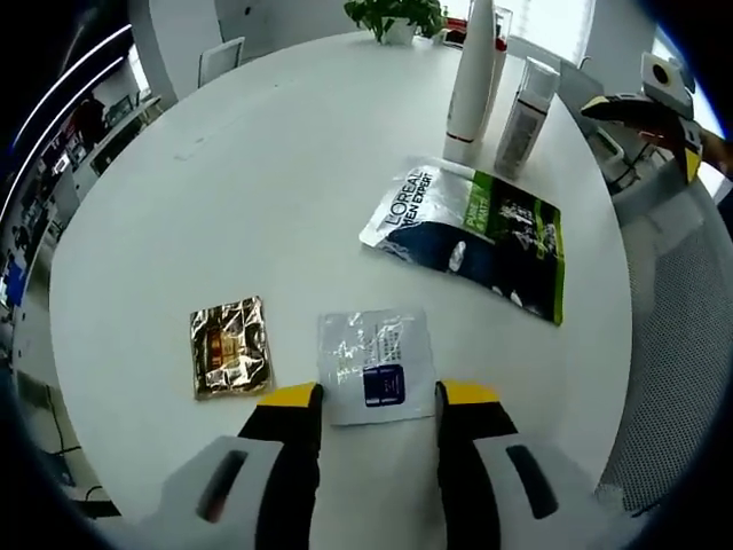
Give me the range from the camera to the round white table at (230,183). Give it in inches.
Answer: 8.0in
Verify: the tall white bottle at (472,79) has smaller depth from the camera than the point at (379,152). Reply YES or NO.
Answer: YES
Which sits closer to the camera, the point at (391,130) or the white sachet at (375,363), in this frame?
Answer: the white sachet at (375,363)
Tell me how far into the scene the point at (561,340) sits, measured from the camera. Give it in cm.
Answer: 12.9cm
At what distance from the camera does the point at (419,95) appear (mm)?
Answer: 291mm
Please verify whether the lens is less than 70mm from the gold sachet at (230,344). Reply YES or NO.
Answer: NO
